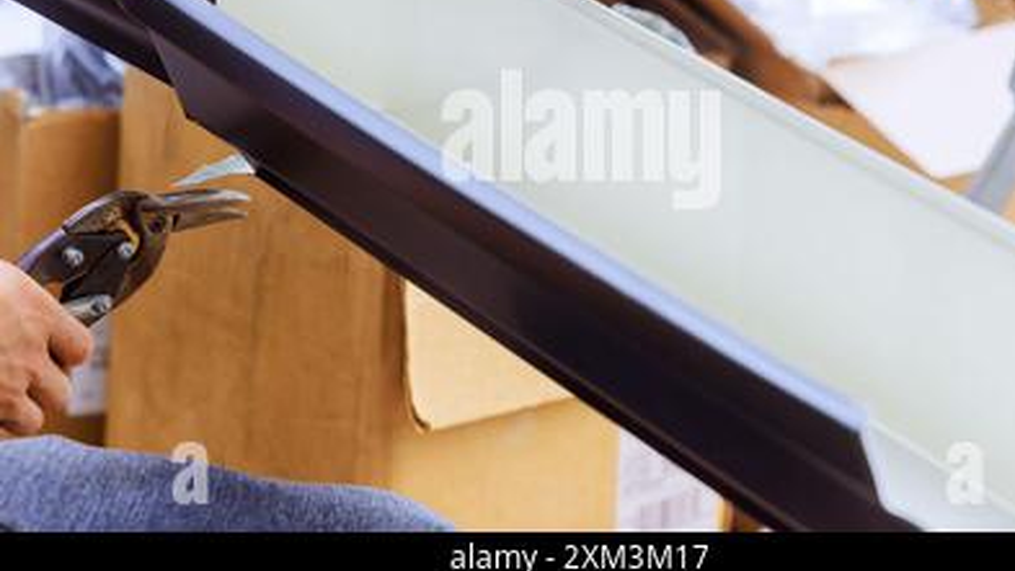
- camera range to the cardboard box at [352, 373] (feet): 8
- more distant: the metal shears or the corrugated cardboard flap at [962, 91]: corrugated cardboard flap
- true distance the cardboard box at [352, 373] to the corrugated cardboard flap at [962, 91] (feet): 3
